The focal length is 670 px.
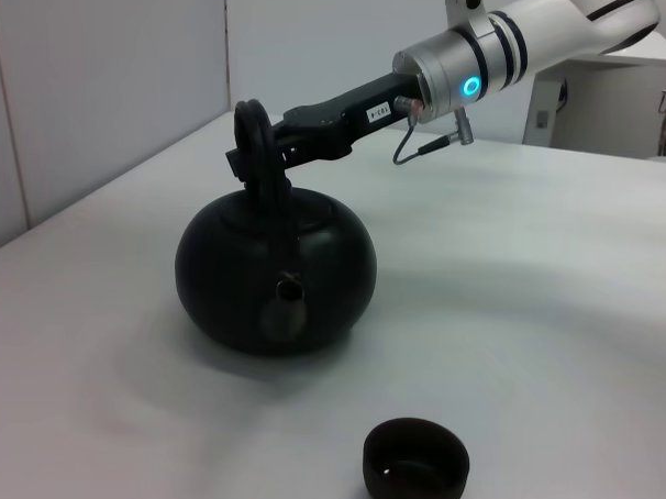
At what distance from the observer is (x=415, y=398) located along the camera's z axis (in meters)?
0.407

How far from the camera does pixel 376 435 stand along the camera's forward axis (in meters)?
0.332

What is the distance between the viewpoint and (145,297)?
49.7 cm

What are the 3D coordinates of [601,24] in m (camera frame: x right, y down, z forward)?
(0.187, -0.157, 0.473)

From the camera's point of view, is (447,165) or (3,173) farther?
(447,165)

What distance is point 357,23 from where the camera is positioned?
844 mm

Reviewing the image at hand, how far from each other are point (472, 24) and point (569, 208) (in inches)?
11.13

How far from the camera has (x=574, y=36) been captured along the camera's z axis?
0.469 meters

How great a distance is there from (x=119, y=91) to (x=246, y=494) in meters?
0.479

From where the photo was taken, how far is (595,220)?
647 millimetres

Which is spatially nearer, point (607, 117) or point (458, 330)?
point (458, 330)

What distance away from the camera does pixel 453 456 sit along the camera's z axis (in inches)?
13.00

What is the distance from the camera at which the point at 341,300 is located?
41.7 cm

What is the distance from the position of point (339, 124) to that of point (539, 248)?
244 mm

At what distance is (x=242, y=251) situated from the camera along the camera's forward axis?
398mm

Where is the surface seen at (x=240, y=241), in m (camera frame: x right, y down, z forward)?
(-0.056, -0.005, 0.402)

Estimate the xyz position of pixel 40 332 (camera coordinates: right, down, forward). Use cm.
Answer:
(-19.7, 5.6, 45.2)

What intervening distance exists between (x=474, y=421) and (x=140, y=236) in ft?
1.095

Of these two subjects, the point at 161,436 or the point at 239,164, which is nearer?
the point at 161,436

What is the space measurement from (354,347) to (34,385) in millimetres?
199

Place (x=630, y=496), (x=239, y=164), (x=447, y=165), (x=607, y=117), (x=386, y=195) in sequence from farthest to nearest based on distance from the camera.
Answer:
(x=607, y=117), (x=447, y=165), (x=386, y=195), (x=239, y=164), (x=630, y=496)

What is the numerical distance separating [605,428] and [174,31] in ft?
2.016

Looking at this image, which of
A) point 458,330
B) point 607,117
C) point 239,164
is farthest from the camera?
point 607,117
